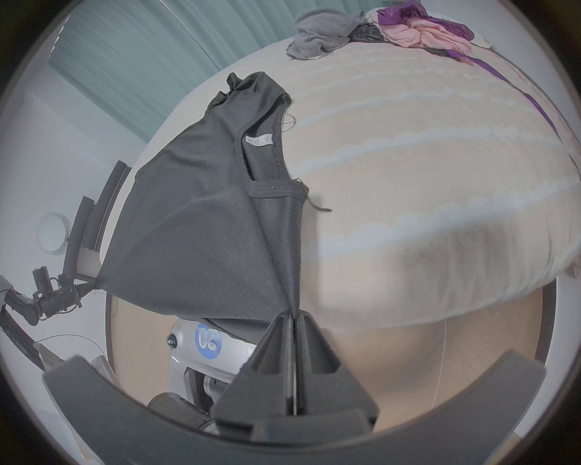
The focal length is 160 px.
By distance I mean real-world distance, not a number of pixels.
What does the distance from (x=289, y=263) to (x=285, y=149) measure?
117 millimetres

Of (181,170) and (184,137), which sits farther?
(184,137)

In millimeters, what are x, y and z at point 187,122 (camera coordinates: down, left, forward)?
(-344, 319, 371)

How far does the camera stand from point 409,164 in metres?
0.097

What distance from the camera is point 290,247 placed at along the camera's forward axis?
10.5cm

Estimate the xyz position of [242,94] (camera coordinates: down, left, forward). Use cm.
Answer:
(-29.4, 10.1, 25.7)

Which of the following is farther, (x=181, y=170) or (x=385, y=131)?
(x=181, y=170)

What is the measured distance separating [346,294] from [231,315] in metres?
0.098

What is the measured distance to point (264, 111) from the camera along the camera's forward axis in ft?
0.596

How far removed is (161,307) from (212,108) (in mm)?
415

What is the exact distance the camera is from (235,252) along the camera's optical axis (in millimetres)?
125

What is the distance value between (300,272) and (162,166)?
1.273 ft

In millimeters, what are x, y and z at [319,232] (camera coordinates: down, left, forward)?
(0, -21, 108)

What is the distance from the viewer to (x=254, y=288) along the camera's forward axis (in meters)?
0.113

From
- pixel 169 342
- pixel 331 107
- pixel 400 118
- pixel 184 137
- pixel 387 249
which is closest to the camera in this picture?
pixel 387 249

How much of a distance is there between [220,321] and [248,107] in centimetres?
31.0

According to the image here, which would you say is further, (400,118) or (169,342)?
(169,342)

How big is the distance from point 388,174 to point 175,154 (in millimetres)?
363

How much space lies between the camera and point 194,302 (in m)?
0.138

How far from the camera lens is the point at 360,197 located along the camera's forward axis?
0.344 ft

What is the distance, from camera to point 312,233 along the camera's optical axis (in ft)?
0.360

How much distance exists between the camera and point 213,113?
0.873 ft

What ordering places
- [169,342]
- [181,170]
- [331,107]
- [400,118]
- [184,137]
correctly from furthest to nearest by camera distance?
1. [169,342]
2. [184,137]
3. [181,170]
4. [331,107]
5. [400,118]
